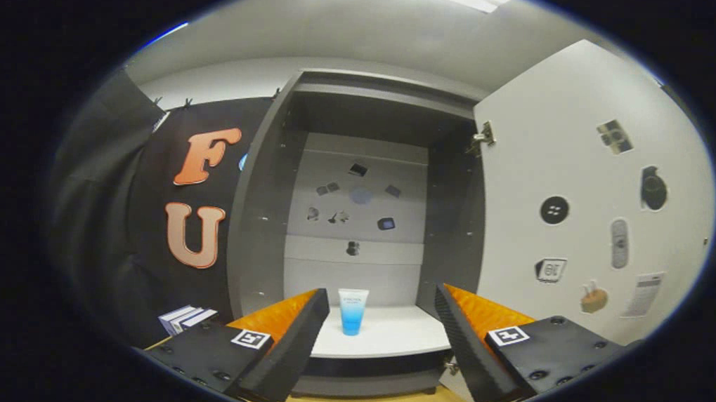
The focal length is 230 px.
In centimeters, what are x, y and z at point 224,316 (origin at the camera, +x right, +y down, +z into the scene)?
(-54.9, 50.9, 68.9)

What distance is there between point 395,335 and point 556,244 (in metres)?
0.404

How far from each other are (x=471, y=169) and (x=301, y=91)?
1.344 ft

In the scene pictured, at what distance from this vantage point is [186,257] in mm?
728

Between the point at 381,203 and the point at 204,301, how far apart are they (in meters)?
0.838

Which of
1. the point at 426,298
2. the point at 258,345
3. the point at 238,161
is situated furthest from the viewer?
the point at 238,161

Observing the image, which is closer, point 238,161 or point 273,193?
point 273,193

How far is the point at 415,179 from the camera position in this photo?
74.9 cm

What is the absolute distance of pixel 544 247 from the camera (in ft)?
0.758

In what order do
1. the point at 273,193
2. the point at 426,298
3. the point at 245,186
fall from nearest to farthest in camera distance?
the point at 245,186 < the point at 273,193 < the point at 426,298

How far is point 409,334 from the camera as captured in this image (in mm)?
435

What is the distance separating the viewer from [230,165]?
34.17 inches

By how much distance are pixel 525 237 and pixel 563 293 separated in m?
0.120

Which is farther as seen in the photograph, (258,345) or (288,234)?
(288,234)

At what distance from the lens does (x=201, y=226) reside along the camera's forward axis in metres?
0.769

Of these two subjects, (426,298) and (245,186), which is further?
(426,298)

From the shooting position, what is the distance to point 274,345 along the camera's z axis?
74 mm

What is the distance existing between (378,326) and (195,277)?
0.749m

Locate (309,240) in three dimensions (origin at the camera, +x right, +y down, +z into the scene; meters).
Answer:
(-0.149, 0.137, 0.679)

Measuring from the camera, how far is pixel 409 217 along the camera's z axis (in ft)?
2.376

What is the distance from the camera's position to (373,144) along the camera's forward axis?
0.746 m

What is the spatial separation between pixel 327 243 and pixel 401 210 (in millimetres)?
263

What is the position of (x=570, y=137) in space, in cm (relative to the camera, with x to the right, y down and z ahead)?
(27.5, -10.4, 19.4)
